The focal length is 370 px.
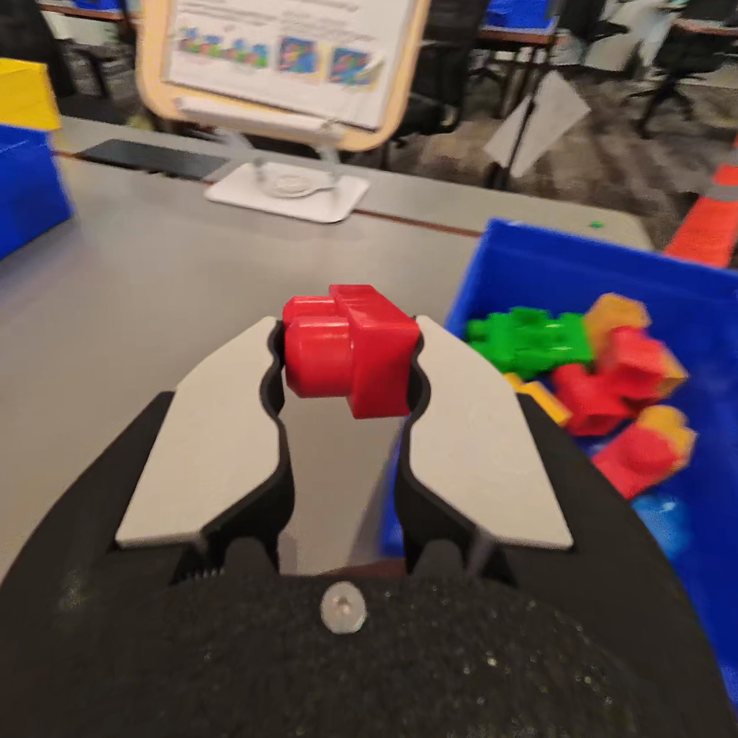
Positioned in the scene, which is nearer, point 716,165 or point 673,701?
point 673,701

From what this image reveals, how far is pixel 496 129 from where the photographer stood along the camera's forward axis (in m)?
3.257

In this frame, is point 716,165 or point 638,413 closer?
point 638,413

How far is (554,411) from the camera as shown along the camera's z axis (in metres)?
0.296

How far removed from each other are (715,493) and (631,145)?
4.021m

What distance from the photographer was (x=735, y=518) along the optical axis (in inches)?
9.84

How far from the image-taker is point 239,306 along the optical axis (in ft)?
1.293

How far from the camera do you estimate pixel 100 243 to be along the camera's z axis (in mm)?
448

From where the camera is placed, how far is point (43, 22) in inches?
50.75

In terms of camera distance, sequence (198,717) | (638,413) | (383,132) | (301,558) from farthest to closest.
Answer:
(383,132)
(638,413)
(301,558)
(198,717)

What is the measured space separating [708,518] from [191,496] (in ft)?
1.091

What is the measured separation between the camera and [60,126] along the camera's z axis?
0.686 meters

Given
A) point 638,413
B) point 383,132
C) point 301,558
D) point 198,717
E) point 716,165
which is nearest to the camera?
point 198,717

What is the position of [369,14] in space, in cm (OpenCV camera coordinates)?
(-0.2, -38.4, 38.4)

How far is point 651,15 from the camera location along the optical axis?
14.637 ft

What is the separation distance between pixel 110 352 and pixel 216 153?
0.514 meters

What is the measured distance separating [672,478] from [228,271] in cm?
46.2

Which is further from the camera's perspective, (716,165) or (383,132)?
(716,165)

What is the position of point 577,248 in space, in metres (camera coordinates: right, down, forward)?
(0.187, -0.111, 0.347)

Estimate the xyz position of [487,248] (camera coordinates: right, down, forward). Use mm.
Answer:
(114, -120, 371)

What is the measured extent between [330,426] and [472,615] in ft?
0.862

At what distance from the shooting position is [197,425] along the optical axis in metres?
0.081

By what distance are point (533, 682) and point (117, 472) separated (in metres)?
0.073
